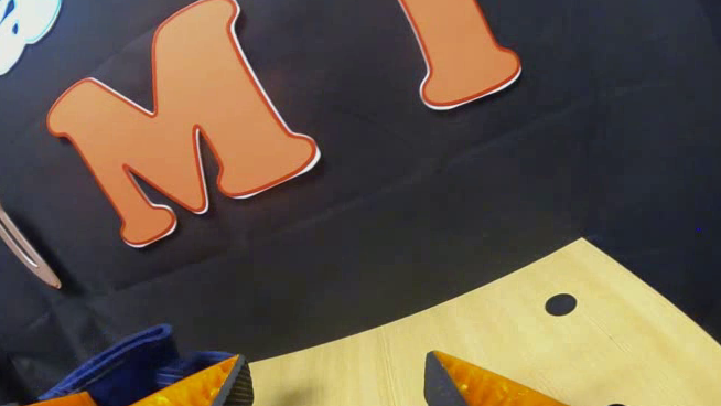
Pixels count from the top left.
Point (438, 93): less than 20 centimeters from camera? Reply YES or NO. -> NO
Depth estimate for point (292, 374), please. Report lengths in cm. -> Somewhere near 61.1 centimeters.
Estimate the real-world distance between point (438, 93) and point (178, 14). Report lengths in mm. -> Just about 366 millimeters.
